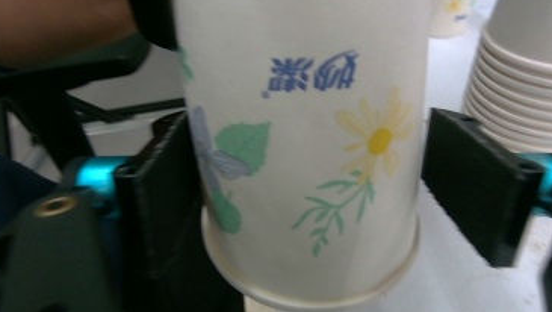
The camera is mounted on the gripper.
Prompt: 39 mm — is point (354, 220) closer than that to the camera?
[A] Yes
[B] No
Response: B

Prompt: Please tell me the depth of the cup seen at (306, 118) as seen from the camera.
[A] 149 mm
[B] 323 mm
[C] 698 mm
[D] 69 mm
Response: D

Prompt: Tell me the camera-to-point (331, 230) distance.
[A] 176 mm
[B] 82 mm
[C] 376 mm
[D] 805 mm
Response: B

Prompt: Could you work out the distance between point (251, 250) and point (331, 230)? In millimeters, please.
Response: 23 mm.

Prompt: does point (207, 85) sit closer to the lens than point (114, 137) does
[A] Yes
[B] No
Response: A

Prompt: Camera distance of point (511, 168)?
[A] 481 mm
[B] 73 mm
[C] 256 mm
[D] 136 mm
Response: B

